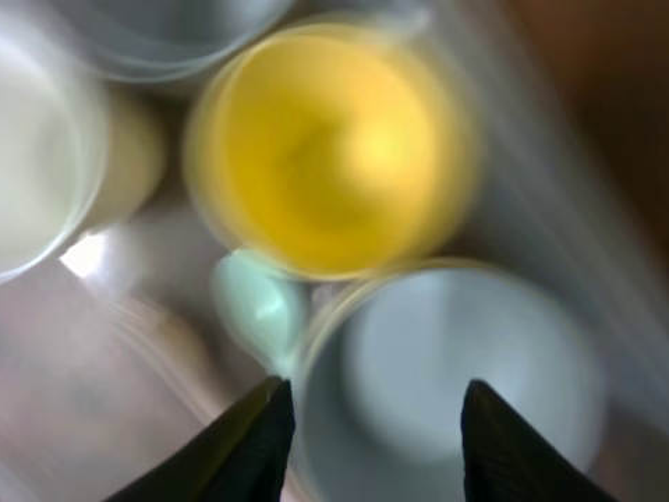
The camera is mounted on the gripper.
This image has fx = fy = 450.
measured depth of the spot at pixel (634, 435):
25.0 cm
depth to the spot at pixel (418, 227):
13.8 cm
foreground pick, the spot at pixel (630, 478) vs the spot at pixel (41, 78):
the spot at pixel (41, 78)
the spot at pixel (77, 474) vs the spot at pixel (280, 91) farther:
the spot at pixel (77, 474)
